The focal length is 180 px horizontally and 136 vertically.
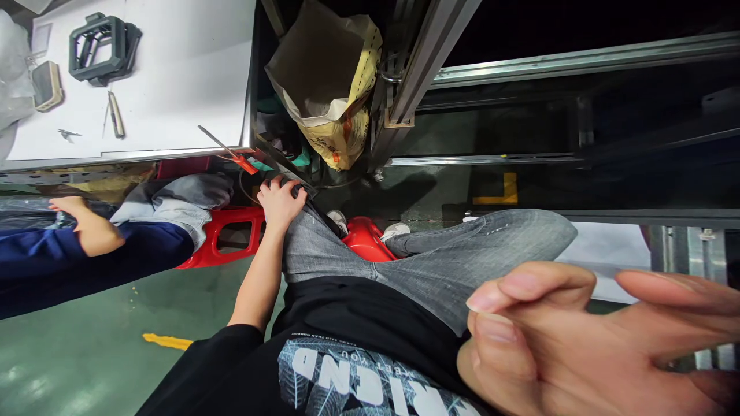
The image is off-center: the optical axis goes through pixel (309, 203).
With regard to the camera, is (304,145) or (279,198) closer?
(279,198)

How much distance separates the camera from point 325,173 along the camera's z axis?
41.24 inches

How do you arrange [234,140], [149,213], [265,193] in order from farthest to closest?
1. [149,213]
2. [265,193]
3. [234,140]

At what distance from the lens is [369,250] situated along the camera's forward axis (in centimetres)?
48.8

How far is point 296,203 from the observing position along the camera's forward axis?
40.3 centimetres

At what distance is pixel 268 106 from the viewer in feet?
2.81

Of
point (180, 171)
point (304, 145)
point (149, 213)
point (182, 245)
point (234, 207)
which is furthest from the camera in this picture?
point (234, 207)

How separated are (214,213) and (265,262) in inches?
28.77

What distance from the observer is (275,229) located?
0.38 metres

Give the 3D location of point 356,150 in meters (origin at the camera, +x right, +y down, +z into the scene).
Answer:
(0.227, -0.340, 0.880)

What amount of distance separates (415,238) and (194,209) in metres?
0.75

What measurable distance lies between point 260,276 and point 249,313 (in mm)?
74

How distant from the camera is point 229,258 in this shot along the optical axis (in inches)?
32.03

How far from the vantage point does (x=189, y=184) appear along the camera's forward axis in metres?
0.67

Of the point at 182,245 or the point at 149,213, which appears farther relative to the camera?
the point at 149,213

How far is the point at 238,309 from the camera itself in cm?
31.9

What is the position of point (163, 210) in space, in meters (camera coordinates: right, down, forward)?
(-0.493, 0.029, 0.615)

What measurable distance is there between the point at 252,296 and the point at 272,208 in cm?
22.2

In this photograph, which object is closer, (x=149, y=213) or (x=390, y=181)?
(x=149, y=213)

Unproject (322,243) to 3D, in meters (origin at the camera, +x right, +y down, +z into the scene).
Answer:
(0.030, 0.120, 0.418)

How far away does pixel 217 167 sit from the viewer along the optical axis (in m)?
1.17

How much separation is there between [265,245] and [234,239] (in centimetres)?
97.1

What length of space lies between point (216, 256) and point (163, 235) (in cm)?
28.3
